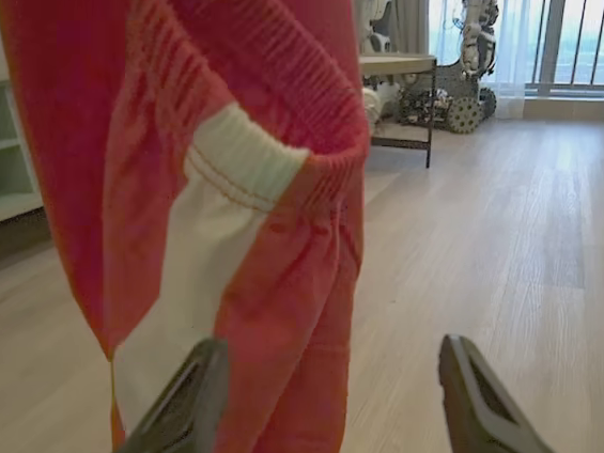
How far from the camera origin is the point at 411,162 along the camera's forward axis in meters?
2.485

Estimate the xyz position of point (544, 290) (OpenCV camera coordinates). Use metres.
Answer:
(0.591, 0.155, 1.257)

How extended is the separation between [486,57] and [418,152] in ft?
3.213

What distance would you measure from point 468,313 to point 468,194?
915mm

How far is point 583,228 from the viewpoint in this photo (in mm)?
1630

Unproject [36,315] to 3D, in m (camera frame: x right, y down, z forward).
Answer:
(-0.633, 0.216, 1.287)

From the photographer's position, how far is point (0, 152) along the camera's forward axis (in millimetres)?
1599

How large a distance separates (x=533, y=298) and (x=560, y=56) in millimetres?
2877

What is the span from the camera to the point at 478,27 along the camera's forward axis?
3130mm

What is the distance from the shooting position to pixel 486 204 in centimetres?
188.6

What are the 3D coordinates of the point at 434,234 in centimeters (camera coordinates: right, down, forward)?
(41.5, 2.7, 164.3)

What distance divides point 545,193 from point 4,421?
184.0 centimetres

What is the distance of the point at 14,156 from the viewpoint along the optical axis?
1.576m

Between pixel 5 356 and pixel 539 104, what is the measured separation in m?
3.370

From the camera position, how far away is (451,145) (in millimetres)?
2816

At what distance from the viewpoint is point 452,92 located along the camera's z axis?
3.229 meters

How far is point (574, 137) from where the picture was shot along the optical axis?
2.879 m
